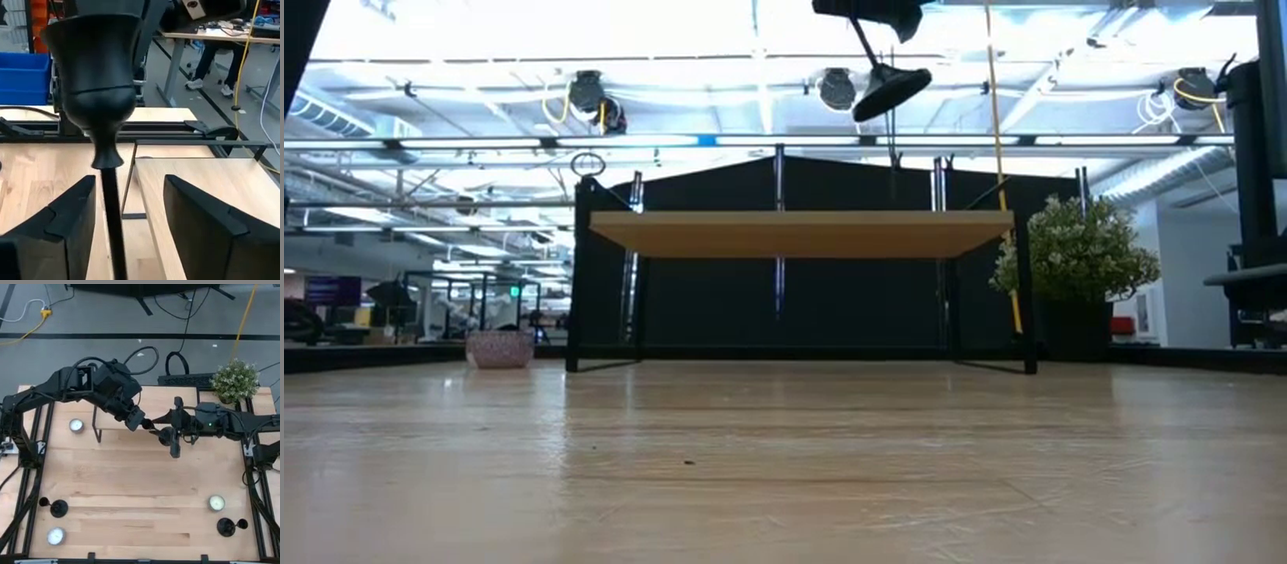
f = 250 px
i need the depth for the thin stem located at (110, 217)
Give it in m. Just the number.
0.09
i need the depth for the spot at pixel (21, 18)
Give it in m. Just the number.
2.38
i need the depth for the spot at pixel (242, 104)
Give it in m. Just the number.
3.11
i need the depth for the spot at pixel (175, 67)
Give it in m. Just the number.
2.72
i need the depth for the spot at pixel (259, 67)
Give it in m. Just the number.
4.12
